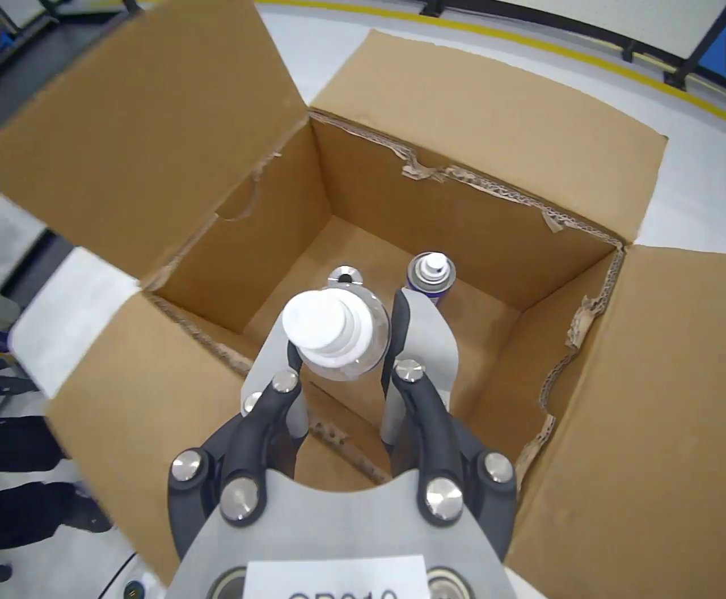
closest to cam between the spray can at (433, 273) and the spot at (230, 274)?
The spray can at (433, 273)
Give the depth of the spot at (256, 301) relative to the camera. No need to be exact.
14 inches
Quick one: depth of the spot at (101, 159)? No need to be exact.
7 inches
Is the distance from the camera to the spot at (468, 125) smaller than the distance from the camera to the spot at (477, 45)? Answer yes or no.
Yes
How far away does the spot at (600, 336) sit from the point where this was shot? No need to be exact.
7 inches
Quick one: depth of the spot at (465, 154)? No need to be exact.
9 inches
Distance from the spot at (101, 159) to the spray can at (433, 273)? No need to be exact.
10 inches
